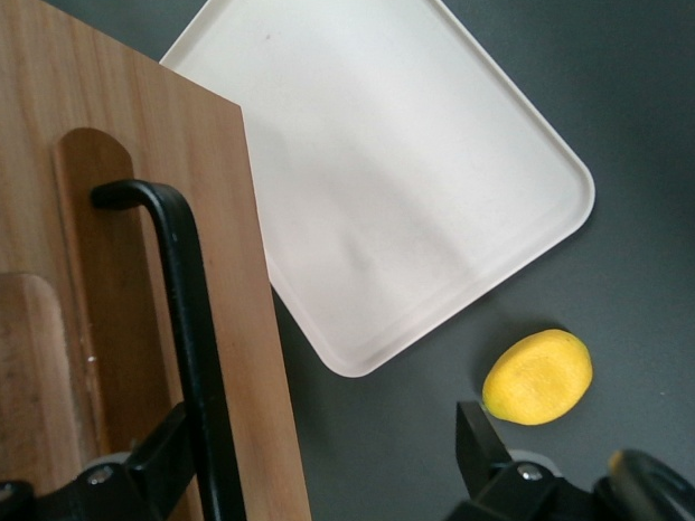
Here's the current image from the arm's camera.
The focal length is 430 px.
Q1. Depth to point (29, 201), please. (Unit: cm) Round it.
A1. ~13 centimetres

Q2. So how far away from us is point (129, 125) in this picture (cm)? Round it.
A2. ~18 centimetres

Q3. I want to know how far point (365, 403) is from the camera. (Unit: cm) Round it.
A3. ~40 centimetres

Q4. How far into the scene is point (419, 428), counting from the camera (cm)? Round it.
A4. ~38 centimetres

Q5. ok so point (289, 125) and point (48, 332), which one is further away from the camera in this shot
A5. Point (289, 125)

